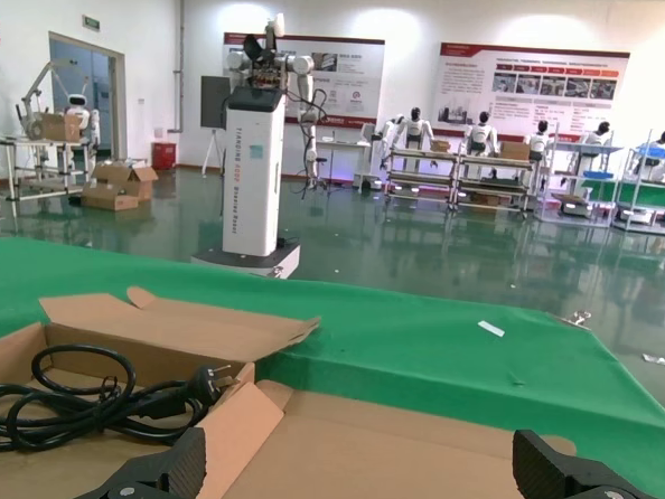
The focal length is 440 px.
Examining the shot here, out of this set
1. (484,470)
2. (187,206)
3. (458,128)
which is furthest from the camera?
(458,128)

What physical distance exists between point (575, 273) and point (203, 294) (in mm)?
3788

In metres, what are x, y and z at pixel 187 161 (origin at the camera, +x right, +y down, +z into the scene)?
(-2.358, -1.426, 7.108)

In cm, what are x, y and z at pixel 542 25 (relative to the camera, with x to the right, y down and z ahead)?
(280.7, -300.4, 590.9)

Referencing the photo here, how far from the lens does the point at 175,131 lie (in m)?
6.986

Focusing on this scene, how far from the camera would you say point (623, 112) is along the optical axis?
596.4 cm

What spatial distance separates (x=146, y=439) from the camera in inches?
14.73

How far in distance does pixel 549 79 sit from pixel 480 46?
1038 mm

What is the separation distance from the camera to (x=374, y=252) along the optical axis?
391.4 cm

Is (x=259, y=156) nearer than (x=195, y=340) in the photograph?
No

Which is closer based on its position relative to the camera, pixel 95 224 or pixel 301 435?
pixel 301 435

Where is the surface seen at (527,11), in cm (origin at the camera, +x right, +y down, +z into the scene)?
(261.5, -318.7, 591.7)

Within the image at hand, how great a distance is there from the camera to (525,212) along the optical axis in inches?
236.23

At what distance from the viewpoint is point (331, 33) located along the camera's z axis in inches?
247.13

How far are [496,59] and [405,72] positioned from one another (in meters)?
1.238

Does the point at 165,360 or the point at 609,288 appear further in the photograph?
the point at 609,288

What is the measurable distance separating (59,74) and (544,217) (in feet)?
21.018

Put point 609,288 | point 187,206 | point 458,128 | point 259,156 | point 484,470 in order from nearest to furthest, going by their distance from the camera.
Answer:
point 484,470
point 259,156
point 609,288
point 187,206
point 458,128

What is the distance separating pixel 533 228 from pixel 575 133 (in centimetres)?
187.2

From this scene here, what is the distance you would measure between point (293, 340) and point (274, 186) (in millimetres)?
2186

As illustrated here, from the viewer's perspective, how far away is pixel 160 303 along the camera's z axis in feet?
2.205

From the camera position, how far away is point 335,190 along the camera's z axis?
254.63 inches

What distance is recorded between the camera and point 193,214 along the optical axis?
4735mm
